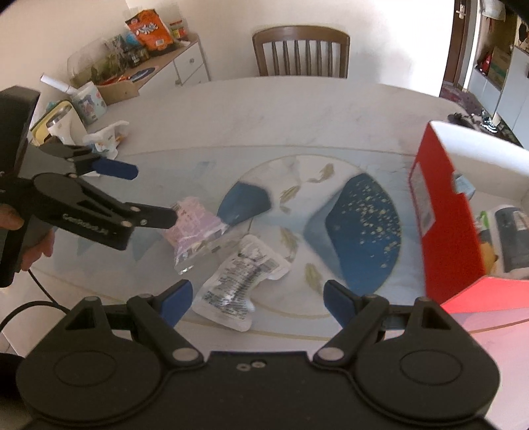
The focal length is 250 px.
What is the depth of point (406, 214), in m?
0.288
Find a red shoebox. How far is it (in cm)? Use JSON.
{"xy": [443, 225], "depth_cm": 20.9}
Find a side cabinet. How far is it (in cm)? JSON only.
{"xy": [160, 80], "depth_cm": 69.2}
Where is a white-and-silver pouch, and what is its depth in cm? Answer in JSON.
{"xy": [238, 284], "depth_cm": 27.1}
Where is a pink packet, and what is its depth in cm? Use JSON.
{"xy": [195, 228], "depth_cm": 27.7}
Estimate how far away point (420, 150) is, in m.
0.261
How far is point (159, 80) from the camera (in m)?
0.692
